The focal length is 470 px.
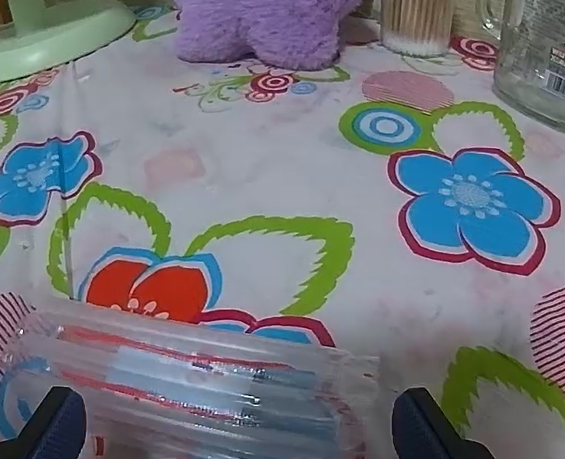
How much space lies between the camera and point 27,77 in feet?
1.133

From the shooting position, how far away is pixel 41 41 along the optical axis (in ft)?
1.152

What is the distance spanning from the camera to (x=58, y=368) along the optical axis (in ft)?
0.389

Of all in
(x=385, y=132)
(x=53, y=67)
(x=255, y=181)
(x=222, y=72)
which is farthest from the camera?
(x=53, y=67)

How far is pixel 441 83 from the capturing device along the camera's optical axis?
0.941 ft

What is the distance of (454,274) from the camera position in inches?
6.66

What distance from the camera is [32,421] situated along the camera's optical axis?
0.279 ft

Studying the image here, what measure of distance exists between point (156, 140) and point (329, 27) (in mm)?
139

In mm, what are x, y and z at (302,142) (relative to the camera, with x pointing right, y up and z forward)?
(10, 44, 236)

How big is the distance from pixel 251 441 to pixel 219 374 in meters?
0.019

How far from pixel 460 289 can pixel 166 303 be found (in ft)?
0.350

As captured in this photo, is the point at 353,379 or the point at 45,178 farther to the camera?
the point at 45,178

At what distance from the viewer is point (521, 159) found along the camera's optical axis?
0.227 metres

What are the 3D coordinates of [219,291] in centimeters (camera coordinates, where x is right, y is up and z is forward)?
(-2.2, -2.2, 16.7)

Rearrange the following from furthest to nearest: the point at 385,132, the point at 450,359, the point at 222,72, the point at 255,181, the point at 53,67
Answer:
1. the point at 53,67
2. the point at 222,72
3. the point at 385,132
4. the point at 255,181
5. the point at 450,359

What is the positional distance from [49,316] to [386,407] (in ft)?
0.348

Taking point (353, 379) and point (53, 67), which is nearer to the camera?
point (353, 379)

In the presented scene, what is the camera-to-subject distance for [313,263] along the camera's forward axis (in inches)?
6.91

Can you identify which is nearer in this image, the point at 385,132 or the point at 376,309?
the point at 376,309

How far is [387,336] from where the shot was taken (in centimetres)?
15.0

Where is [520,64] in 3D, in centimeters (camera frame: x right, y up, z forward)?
(14.5, 10.2, 24.9)

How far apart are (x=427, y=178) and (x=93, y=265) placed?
15.2 cm

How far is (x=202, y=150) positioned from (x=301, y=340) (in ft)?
0.402
